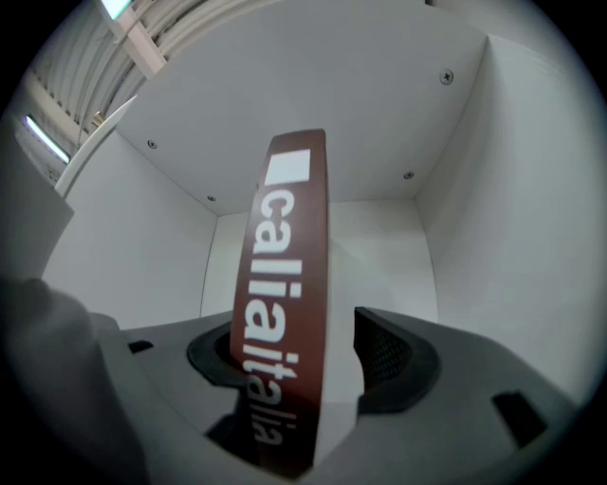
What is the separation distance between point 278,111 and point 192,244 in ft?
0.78

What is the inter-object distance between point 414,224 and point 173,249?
366 millimetres

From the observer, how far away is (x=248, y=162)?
0.495 ft

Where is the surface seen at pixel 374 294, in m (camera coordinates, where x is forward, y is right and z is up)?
(0.168, 0.088, -0.070)

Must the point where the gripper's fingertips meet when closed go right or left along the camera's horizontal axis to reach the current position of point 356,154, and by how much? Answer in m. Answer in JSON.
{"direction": "right", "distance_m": 0.062}

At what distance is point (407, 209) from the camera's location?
190 mm

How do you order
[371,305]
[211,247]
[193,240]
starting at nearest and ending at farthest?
1. [371,305]
2. [193,240]
3. [211,247]

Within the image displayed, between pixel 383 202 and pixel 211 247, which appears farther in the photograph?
pixel 211 247

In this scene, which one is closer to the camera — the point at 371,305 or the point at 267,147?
the point at 267,147

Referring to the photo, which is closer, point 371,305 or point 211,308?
point 371,305

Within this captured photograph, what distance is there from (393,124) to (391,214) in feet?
0.41

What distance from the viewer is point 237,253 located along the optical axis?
0.738 feet

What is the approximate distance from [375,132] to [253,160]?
5.25 inches

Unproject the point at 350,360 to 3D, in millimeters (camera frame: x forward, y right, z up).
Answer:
(148, 57, -155)

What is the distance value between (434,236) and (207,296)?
14.58 inches

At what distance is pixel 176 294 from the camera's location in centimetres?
17.0

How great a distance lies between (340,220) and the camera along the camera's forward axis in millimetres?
206

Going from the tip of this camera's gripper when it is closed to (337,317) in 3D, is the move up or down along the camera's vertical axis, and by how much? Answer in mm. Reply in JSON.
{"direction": "down", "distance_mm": 47}

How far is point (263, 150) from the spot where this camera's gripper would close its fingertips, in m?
0.16

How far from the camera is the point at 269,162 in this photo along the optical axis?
72mm

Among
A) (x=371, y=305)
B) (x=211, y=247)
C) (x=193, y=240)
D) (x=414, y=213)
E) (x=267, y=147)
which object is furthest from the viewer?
(x=211, y=247)

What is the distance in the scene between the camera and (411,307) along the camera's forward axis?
0.15m

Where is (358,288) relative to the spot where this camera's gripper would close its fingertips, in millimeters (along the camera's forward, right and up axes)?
(68, 74, -10)

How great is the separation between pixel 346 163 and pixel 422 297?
0.20m

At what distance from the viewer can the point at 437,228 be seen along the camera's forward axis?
0.15 meters

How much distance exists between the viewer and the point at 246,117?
0.10m

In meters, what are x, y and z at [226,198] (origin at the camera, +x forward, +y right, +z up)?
(0.215, -0.133, 0.069)
